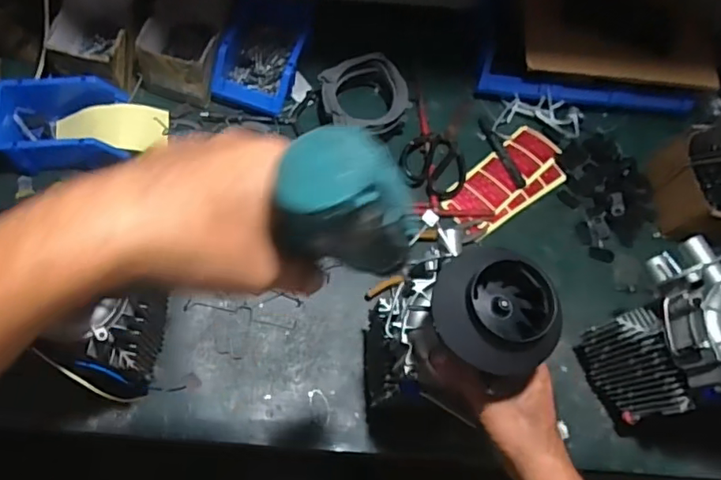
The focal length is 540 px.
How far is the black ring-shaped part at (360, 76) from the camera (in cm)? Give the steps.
Edge pixels: (320, 95), (408, 95)
True size: about 13.5 cm
Size in the image = 408 - 320 = 88 px
Distance from the camera = focal length * true size / size in the image = 540 * 13.5 / 88 = 82.8 cm
